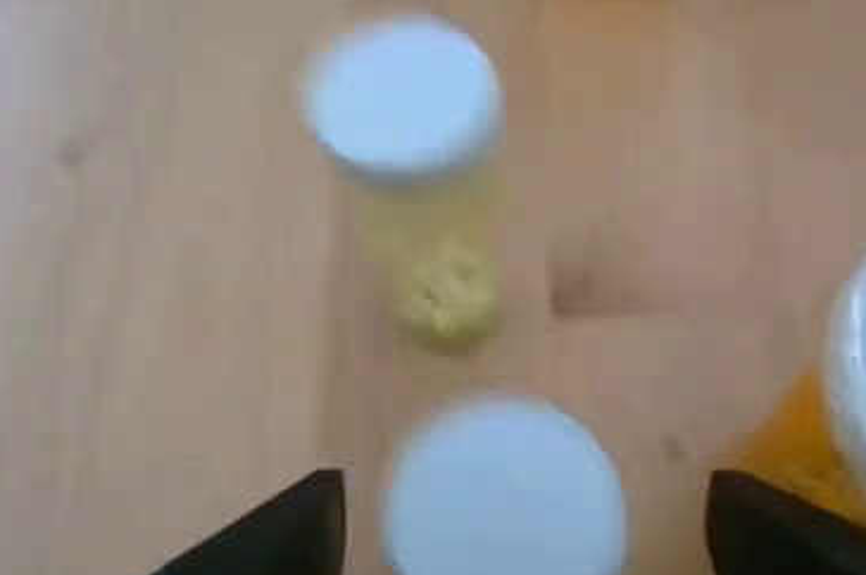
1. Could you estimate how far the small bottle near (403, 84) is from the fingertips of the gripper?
Something like 6.2 cm.
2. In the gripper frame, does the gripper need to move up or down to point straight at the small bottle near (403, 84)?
It's up in the gripper's frame.
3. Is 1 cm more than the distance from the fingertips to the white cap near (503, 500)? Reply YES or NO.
NO
